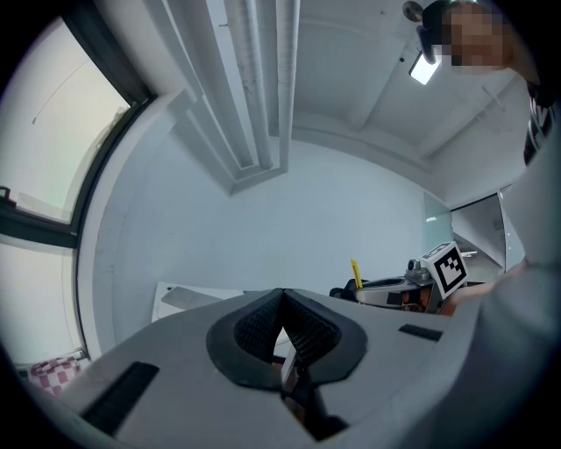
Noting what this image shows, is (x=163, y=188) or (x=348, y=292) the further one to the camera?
(x=348, y=292)

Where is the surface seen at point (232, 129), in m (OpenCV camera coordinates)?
(-0.420, -0.813, 0.959)

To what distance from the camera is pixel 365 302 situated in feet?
0.60

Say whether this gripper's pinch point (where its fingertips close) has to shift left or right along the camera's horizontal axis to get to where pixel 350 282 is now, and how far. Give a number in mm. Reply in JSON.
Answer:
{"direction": "right", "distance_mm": 527}

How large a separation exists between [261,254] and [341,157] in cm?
147.0

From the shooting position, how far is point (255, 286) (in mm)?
1156

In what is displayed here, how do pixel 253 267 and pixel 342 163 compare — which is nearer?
pixel 253 267

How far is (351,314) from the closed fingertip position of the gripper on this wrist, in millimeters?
59

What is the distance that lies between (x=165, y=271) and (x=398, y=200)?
2382 mm

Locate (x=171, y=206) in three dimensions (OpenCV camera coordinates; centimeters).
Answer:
(-66.2, -10.3, 65.8)

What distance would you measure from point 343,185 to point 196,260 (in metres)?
1.65

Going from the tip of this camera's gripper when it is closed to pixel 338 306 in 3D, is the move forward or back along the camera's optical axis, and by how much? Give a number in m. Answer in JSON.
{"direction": "back", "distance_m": 0.040}

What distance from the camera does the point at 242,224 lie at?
1293 mm

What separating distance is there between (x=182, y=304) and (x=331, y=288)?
1.17 m

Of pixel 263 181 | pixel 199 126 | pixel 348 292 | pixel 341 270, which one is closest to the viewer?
pixel 199 126

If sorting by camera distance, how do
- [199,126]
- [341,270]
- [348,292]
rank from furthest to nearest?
[341,270], [348,292], [199,126]

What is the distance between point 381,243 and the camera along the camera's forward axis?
1.21m

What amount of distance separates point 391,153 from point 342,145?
3.038 feet

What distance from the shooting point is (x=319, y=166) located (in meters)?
1.43

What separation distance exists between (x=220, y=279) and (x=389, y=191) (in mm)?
2156

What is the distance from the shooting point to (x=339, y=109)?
1.61 meters

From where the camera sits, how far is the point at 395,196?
1.33 m

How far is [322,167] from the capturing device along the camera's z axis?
4.661 ft

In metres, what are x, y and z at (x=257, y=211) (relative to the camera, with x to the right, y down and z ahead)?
(-0.245, -0.120, 1.318)

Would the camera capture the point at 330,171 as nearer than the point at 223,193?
No

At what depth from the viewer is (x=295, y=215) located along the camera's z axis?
1.30m

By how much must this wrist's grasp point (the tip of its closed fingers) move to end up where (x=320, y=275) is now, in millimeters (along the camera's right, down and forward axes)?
(355, 436, 1054)
